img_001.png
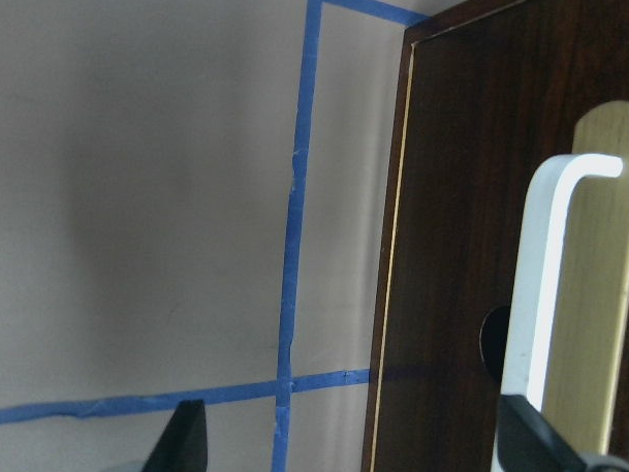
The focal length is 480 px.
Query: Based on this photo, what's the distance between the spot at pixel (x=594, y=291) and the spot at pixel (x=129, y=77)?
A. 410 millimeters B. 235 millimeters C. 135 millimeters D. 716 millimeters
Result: B. 235 millimeters
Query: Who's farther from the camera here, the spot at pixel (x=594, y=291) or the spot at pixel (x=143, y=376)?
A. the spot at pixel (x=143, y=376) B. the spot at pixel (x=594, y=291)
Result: A. the spot at pixel (x=143, y=376)
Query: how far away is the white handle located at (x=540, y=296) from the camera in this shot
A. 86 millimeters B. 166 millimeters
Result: B. 166 millimeters
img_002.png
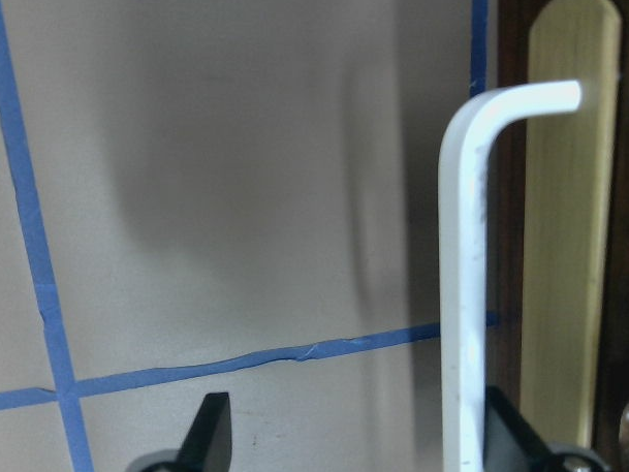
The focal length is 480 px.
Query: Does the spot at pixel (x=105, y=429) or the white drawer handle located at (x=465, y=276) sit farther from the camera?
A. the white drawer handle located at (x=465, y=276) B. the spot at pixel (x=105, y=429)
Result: B. the spot at pixel (x=105, y=429)
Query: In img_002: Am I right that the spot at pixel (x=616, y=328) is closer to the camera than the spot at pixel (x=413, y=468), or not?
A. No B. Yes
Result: B. Yes
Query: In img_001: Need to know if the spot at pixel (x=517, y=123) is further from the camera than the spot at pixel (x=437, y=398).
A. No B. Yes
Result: A. No
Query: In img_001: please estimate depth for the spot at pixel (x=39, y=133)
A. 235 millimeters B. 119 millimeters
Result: A. 235 millimeters
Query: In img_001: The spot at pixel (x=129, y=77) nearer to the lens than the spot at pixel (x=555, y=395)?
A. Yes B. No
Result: B. No
